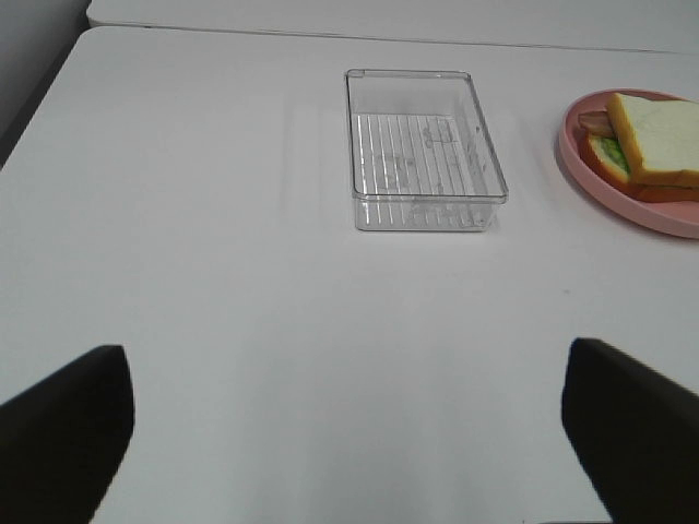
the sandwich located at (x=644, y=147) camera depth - 506 millimetres
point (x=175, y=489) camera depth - 328 millimetres
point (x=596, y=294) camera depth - 446 millimetres
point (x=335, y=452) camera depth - 348 millimetres
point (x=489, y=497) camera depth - 335 millimetres
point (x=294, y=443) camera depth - 350 millimetres
